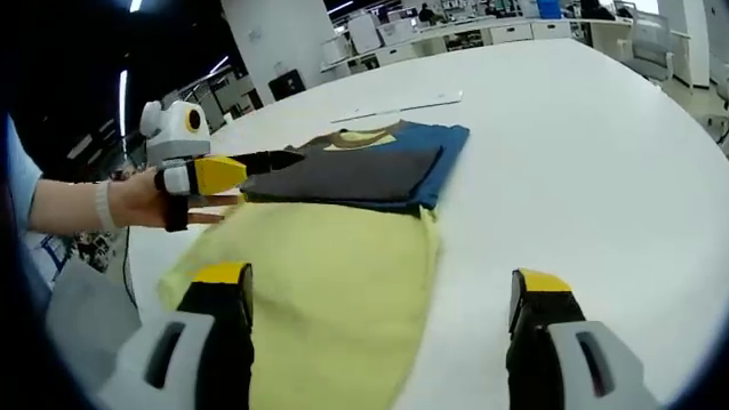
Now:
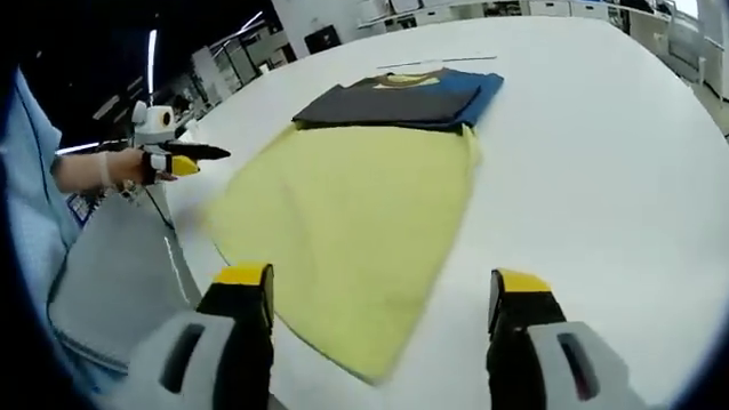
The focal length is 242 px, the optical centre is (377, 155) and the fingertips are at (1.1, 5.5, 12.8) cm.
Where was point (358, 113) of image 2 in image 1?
[307, 187]
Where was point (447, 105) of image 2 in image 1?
[403, 177]
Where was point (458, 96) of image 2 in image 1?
[417, 161]
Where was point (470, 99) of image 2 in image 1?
[429, 167]
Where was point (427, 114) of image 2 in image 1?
[381, 190]
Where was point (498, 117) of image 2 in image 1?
[465, 176]
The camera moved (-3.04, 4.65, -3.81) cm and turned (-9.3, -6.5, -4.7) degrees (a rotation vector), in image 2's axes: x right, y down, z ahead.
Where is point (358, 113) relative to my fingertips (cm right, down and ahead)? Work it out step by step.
In image 1: (307, 187)
Lens distortion: small
Without the rotation = (307, 187) rotated by (9.3, 6.5, 4.7) degrees = (336, 143)
Disparity in y = 143 − 113 = 30 px
Pixels from centre = 143 − 155 = -12 px
Depth = (focal length × move down − pixels from centre × move ahead) ÷ disparity = (242 × 4.65 − (-12) × (-3.81)) ÷ 30 = (1125.3 − 45.72) ÷ 30 = 1079.58 ÷ 30 = 36.0 cm
Right of the camera ≈ -2.9 cm
Down from the camera ≈ -6.4 cm
Offset = (right, down, depth) − fingertips = (-2.9, -6.4, 36.0) − (1.1, 5.5, 12.8) = (-4.0, -11.9, 23.2) cm
Would the fingertips close on that exact spot? no
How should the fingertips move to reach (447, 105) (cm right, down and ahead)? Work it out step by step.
In image 1: (403, 177)
Lens distortion: too large to triangulate
Depth ≈ 29.1 cm
Right of the camera ≈ 8.8 cm
Down from the camera ≈ -6.3 cm
Offset = (right, down, depth) − fingertips = (8.8, -6.3, 29.1) − (1.1, 5.5, 12.8) = (7.7, -11.8, 16.3) cm
Would the fingertips close on that exact spot? no
